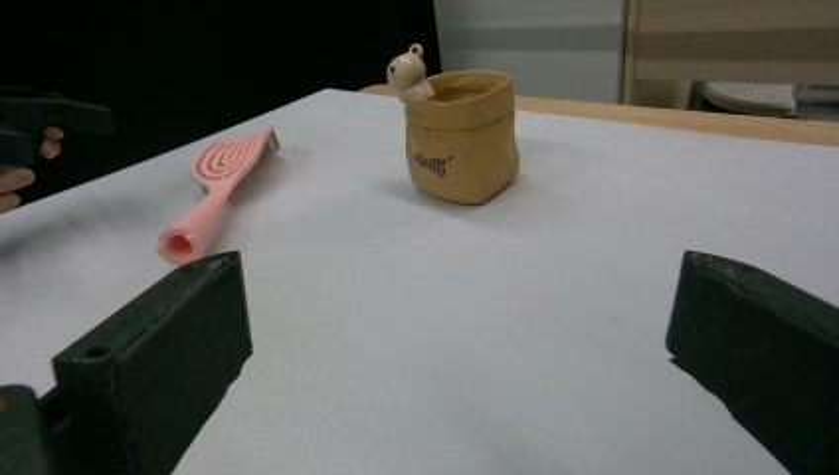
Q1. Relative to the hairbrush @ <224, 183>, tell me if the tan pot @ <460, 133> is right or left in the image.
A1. right

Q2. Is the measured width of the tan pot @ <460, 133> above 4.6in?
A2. Nope.

